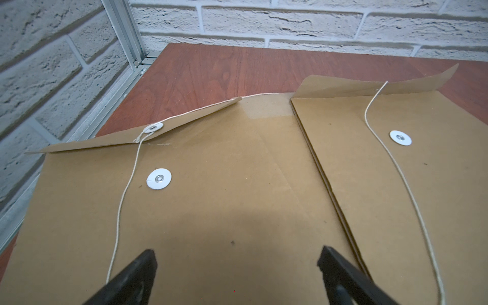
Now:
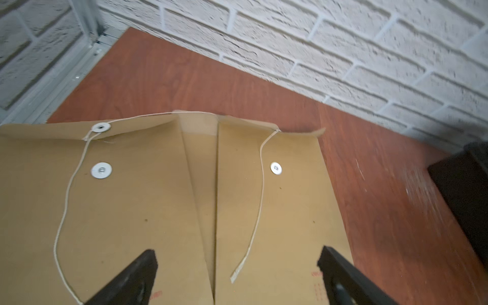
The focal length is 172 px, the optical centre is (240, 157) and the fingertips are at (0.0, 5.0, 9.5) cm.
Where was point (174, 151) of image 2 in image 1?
[245, 140]
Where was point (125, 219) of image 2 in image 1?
[201, 245]
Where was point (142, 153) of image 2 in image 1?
[205, 149]
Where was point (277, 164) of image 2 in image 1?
[399, 132]
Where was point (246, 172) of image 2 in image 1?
[358, 150]
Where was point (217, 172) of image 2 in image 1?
[316, 157]
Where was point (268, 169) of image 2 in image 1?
[389, 141]
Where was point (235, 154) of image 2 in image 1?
[331, 129]
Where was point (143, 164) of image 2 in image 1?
[210, 162]
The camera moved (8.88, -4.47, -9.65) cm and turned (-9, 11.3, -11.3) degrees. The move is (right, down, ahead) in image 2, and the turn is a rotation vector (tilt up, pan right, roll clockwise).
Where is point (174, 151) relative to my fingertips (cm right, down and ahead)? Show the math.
Same point in image 1: (245, 140)
Lens distortion: small
With the camera's turn undone = (245, 140) rotated by (9, -11.3, 11.3) degrees = (217, 110)
Disparity in x = 217 - 174 = 43 px
Pixels from centre = 217 - 240 = -23 px
Depth = (focal length * move right - pixels from centre * move ahead) / disparity = (172 * 8.88 - (-23) * (-9.65)) / 43 = (1527.36 - 221.95) / 43 = 1305.41 / 43 = 30.4 cm
Right of the camera = (x - centre x) * depth / focal length = (174 - 240) * 30.4 / 172 = -11.7 cm
Down from the camera = (y - centre y) * depth / focal length = (151 - 157) * 30.4 / 172 = -1.1 cm
From the fingertips = (right, down, depth) - fingertips = (-11.7, -1.1, 30.4) - (0.0, 5.0, 9.5) = (-11.7, -6.1, 20.9) cm
Between the fingers? no
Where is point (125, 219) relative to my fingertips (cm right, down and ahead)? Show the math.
Same point in image 1: (201, 245)
Lens distortion: small
With the camera's turn undone = (201, 245) rotated by (9, -11.3, 11.3) degrees = (153, 206)
Disparity in x = 153 - 125 = 28 px
Pixels from centre = 153 - 240 = -87 px
Depth = (focal length * move right - pixels from centre * move ahead) / disparity = (172 * 8.88 - (-87) * (-9.65)) / 28 = (1527.36 - 839.55) / 28 = 687.81 / 28 = 24.6 cm
Right of the camera ~ -16.4 cm
Down from the camera ~ 8.4 cm
From the fingertips = (right, down, depth) - fingertips = (-16.4, 8.4, 24.6) - (0.0, 5.0, 9.5) = (-16.4, 3.4, 15.1) cm
Between the fingers? no
